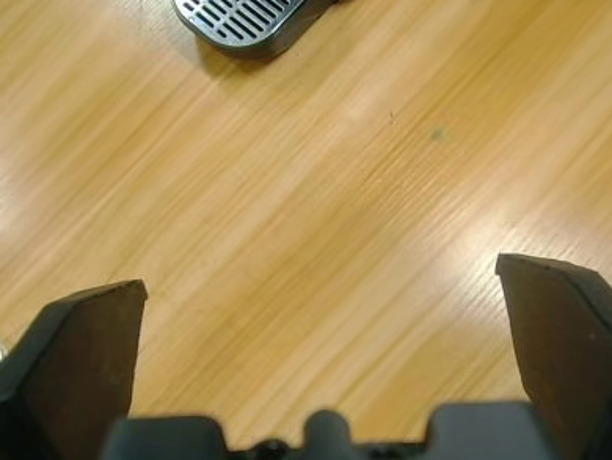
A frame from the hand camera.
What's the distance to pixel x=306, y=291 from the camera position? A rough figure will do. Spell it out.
twenty-nine centimetres
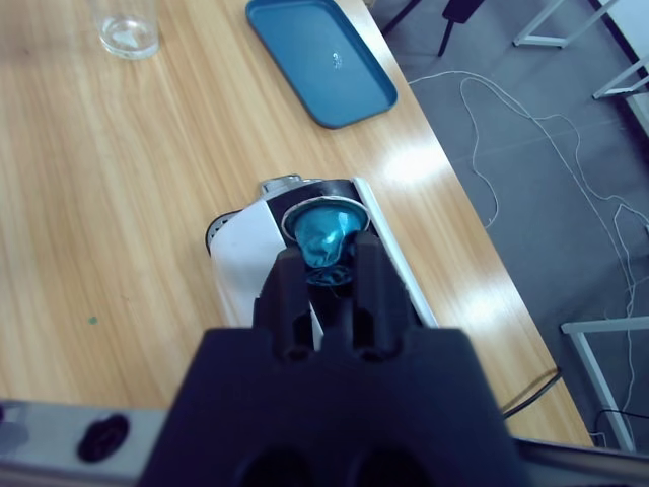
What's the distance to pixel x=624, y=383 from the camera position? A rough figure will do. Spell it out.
one hundred fifty-eight centimetres
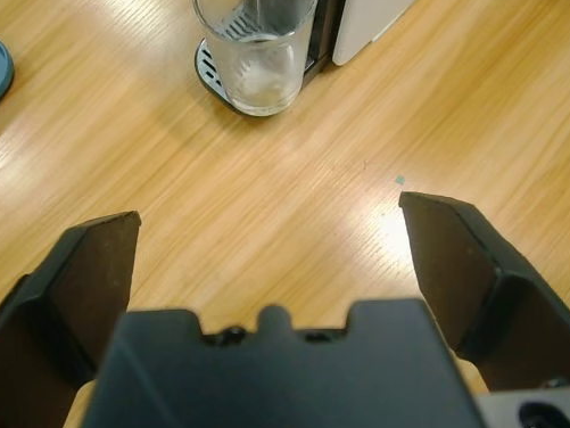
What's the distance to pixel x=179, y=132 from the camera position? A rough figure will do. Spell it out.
thirty centimetres
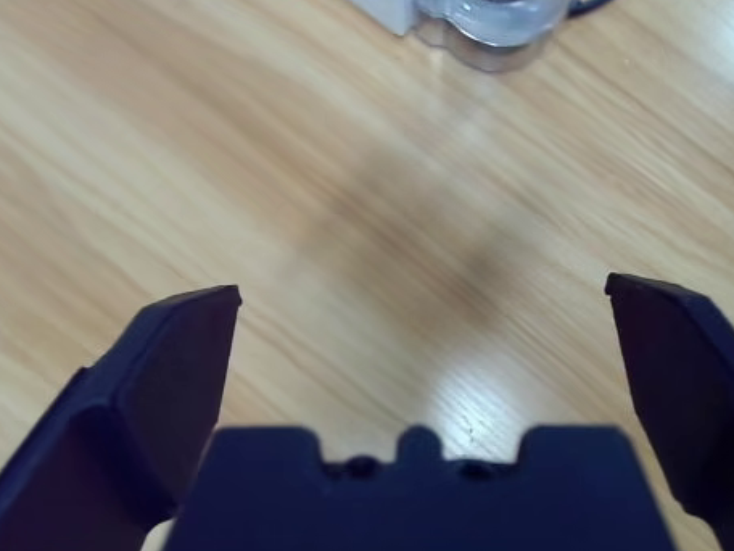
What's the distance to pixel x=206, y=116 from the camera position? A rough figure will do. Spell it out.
twenty-nine centimetres
